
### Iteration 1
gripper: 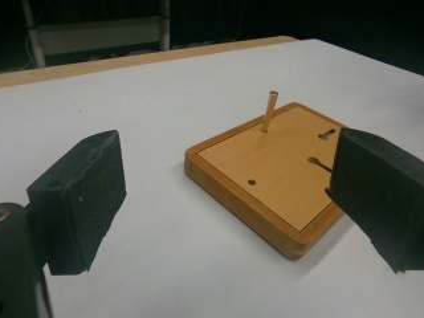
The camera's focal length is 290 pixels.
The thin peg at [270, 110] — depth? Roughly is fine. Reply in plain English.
The thin peg at [270, 110] has a depth from the camera of 27 centimeters.

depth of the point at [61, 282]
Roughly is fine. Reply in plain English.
Looking through the camera, the point at [61, 282] is about 16 centimeters away.


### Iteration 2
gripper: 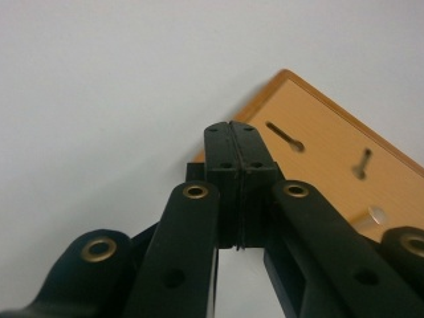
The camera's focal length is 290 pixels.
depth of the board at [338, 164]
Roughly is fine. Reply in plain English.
The estimated depth of the board at [338, 164] from the camera is 19 centimeters.


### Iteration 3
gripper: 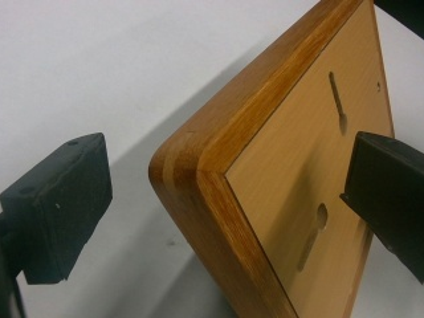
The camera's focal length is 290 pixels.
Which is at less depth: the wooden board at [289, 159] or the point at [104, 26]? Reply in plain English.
The nearer to the camera, of the wooden board at [289, 159] and the point at [104, 26], is the wooden board at [289, 159].

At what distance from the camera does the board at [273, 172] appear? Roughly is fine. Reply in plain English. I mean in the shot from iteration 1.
The range from the camera to the board at [273, 172] is 23 centimeters.

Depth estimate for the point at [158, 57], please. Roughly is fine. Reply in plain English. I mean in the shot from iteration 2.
The distance between the lens and the point at [158, 57] is 22 centimeters.

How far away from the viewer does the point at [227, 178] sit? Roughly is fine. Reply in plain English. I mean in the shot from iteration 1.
The point at [227, 178] appears at a camera distance of 22 centimeters.

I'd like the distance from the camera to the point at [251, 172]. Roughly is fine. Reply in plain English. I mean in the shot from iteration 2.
The estimated depth of the point at [251, 172] from the camera is 8 centimeters.

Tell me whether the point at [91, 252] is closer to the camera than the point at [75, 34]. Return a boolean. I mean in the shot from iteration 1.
true

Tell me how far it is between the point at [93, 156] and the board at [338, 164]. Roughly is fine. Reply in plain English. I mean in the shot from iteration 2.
The Euclidean distance from the point at [93, 156] to the board at [338, 164] measures 16 centimeters.

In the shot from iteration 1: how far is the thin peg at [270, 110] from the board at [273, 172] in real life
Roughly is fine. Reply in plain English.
The thin peg at [270, 110] lies at a distance from the board at [273, 172] of about 7 centimeters.

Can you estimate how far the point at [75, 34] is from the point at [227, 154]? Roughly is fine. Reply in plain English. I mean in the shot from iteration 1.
The estimated distance from the point at [75, 34] to the point at [227, 154] is 166 centimeters.

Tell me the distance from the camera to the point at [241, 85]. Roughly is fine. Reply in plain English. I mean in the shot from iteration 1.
The distance from the camera to the point at [241, 85] comes out to 42 centimeters.

